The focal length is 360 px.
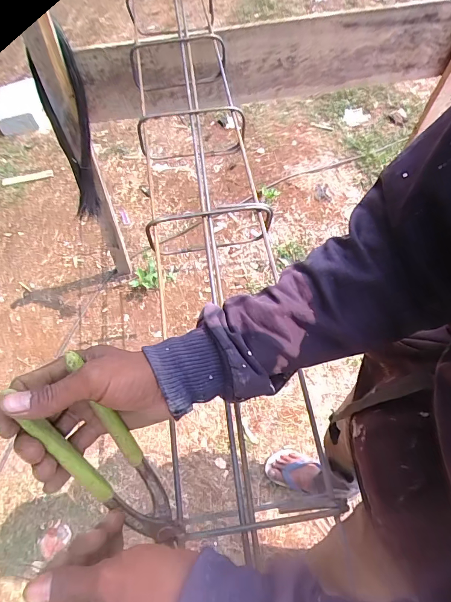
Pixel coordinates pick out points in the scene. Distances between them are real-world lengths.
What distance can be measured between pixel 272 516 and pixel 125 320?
83.3cm

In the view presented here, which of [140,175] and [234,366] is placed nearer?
[234,366]

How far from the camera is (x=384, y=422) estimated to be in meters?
0.363

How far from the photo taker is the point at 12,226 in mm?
1697

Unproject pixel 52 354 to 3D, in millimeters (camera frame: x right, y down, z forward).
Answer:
(-656, 203, 1352)

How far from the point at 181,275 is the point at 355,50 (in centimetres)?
92.2

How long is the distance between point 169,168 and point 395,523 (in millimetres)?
1805

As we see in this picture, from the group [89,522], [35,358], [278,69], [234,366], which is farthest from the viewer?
[35,358]

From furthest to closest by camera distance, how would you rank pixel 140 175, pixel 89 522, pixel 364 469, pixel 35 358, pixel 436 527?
1. pixel 140 175
2. pixel 35 358
3. pixel 89 522
4. pixel 364 469
5. pixel 436 527

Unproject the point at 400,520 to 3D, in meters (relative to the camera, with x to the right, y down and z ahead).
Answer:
(0.168, 0.211, 0.342)

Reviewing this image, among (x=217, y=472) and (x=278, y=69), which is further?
(x=217, y=472)

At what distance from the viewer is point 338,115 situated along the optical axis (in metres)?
1.989

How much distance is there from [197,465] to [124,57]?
1.140m

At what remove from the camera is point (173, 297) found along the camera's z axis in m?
1.423

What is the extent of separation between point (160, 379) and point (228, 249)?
1237mm

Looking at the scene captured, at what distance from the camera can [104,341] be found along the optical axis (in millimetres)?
1356

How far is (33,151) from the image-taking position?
6.504 feet

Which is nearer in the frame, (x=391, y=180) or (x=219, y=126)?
(x=391, y=180)

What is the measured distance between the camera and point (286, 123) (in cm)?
195.0

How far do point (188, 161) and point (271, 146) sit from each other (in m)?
0.428

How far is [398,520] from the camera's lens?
343 millimetres

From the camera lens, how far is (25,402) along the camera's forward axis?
0.785ft

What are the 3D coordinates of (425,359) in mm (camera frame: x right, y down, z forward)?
(202, 59, 359)
